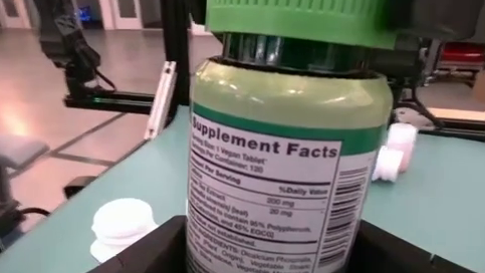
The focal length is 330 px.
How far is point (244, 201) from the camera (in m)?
0.072
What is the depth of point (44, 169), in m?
2.021
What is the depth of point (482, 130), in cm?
51.4
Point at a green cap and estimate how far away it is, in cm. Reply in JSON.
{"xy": [332, 15], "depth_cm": 6.0}
